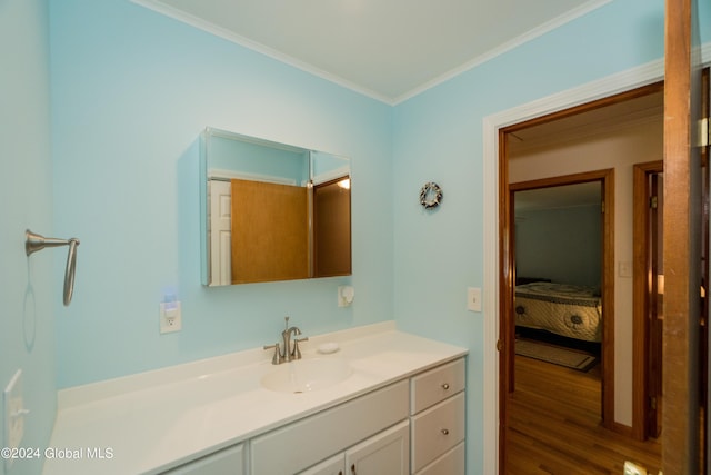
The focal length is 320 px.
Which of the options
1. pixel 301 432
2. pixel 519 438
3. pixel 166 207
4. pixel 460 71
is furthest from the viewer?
pixel 519 438

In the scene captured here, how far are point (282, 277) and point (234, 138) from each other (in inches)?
26.4

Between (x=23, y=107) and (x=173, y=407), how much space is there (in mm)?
969

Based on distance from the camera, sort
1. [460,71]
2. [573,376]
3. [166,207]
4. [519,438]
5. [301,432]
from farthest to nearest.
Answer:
[573,376], [519,438], [460,71], [166,207], [301,432]

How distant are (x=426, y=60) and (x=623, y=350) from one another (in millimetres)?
2442

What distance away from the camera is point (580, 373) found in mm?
3338

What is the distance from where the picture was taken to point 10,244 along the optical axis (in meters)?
0.61

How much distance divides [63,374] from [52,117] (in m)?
0.88

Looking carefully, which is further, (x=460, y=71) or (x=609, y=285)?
(x=609, y=285)

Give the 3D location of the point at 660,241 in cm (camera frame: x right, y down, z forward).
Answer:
(221, 3, 235)

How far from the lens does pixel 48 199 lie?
3.36ft

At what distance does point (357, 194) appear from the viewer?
195 cm

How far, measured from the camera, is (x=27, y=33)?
30.2 inches

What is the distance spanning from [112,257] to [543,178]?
3.08 metres

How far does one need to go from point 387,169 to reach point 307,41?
2.84 ft

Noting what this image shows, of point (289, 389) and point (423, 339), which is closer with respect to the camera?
point (289, 389)

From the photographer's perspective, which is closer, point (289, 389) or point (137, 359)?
point (137, 359)

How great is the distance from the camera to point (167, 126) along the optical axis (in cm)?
133

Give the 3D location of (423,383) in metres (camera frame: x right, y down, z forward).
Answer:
(0.32, 0.67, 1.50)

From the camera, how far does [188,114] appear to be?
138cm

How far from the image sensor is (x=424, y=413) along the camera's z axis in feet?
4.96

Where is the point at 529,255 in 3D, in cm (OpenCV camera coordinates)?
(371, 38, 692)

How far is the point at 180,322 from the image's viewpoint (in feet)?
4.42
